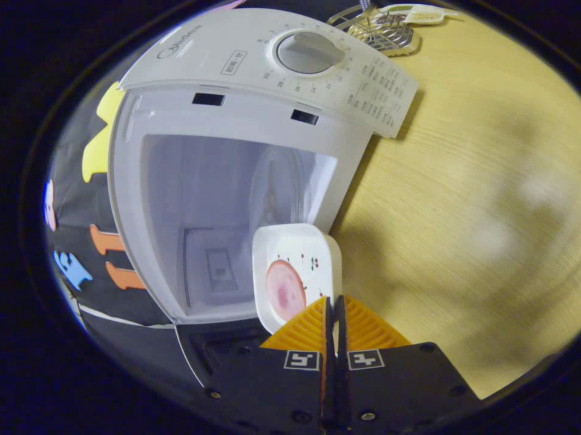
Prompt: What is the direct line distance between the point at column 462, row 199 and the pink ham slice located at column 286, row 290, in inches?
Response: 8 in.

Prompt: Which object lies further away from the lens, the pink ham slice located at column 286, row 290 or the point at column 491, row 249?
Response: The pink ham slice located at column 286, row 290.

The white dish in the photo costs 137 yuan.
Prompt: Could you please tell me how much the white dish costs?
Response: 137 yuan

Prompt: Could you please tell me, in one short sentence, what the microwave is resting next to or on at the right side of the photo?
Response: The microwave is on a light wooden surface.

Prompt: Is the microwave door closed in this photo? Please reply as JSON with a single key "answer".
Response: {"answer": "no"}

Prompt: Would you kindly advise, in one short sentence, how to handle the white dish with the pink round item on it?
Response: Grip it gently by the rim and keep it level so the pink item does not slide off.

